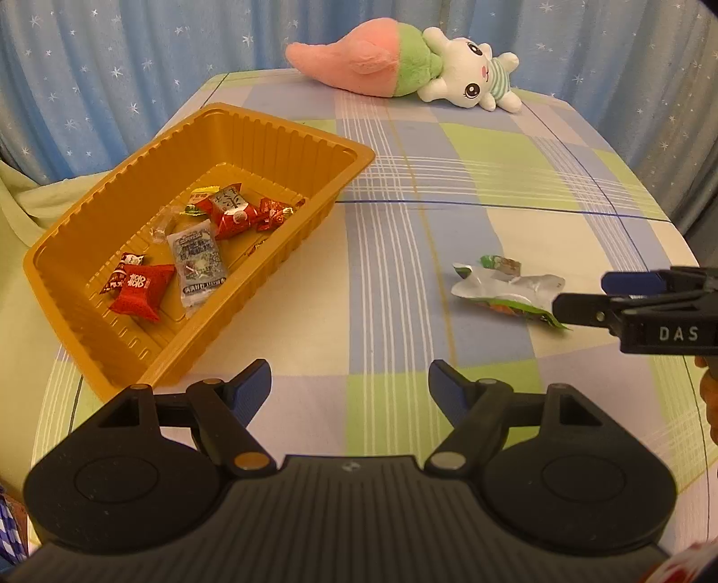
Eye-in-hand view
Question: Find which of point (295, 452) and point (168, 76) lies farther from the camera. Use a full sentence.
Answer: For point (295, 452) versus point (168, 76), the deeper object is point (168, 76).

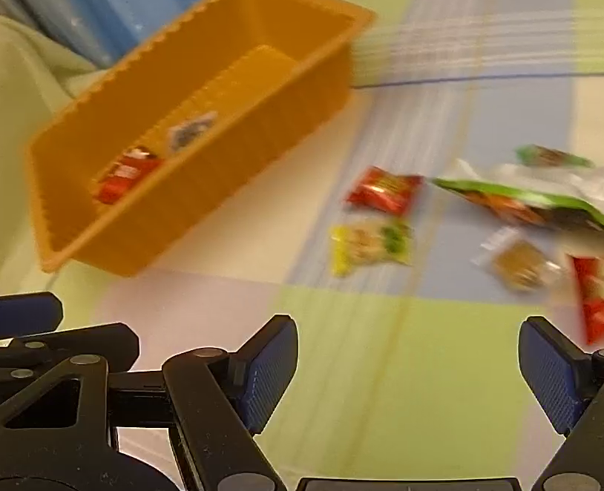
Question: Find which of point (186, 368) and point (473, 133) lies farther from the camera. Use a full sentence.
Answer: For point (186, 368) versus point (473, 133), the deeper object is point (473, 133).

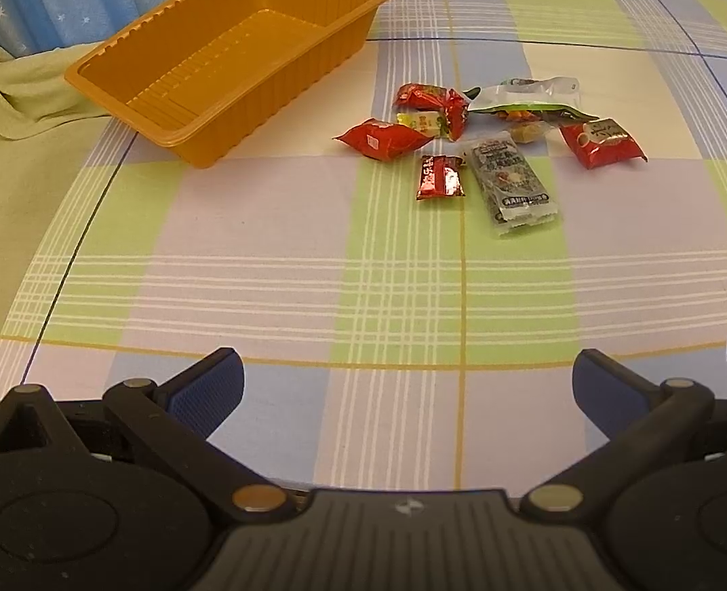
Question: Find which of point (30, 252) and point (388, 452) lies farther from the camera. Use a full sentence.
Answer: For point (30, 252) versus point (388, 452), the deeper object is point (30, 252).

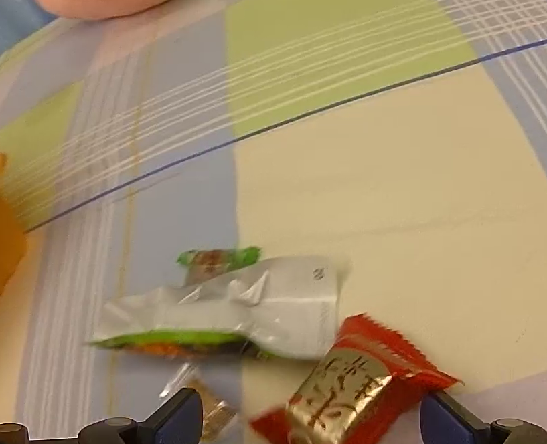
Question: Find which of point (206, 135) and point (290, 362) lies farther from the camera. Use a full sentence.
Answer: For point (206, 135) versus point (290, 362), the deeper object is point (206, 135).

